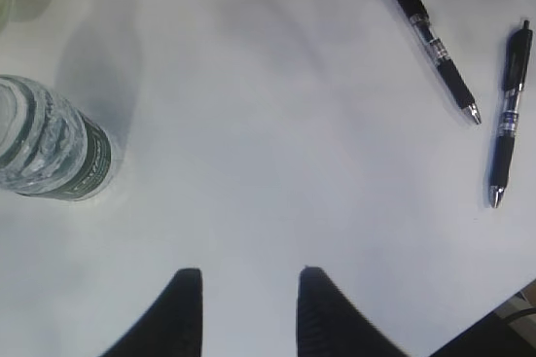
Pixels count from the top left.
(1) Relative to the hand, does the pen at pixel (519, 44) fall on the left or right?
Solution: Right.
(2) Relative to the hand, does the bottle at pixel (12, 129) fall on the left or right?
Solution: Left.
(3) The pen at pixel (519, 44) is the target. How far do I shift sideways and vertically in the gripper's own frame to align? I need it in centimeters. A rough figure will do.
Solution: 21 cm right; 3 cm up.
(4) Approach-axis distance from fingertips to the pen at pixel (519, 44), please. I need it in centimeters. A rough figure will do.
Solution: Approx. 28 cm.
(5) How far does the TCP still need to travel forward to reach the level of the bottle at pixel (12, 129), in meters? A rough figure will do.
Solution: Approx. 0.12 m.
